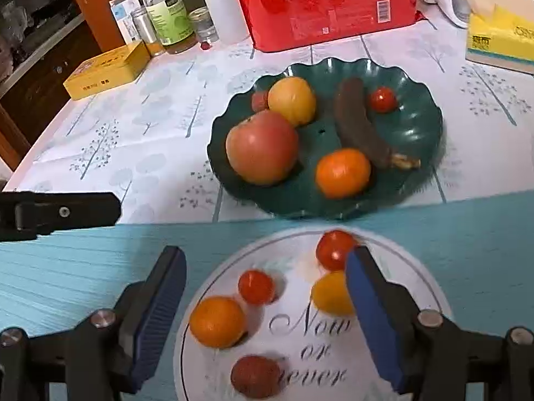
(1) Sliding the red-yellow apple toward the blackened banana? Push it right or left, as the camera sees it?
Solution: Right.
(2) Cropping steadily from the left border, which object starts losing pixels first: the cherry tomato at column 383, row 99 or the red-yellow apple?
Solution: The red-yellow apple.
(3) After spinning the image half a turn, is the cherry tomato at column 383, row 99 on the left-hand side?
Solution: Yes.
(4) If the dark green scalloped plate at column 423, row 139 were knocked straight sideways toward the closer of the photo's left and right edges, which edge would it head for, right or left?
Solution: Right.
